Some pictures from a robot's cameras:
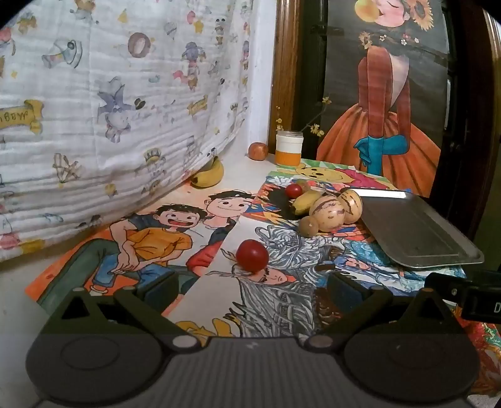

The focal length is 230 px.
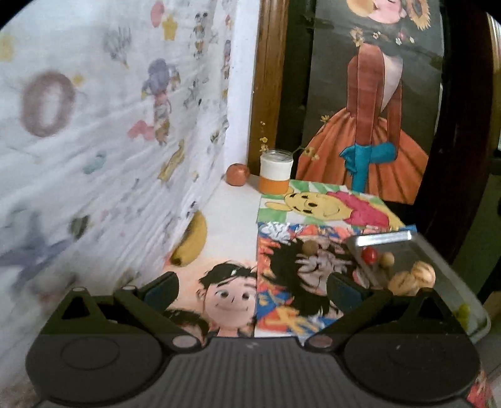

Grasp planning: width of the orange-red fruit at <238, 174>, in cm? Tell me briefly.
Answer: About 6.1 cm.
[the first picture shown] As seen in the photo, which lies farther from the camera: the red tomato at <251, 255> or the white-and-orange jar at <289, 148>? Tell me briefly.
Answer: That's the white-and-orange jar.
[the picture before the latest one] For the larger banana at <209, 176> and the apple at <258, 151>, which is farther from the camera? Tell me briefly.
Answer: The apple lies farther out.
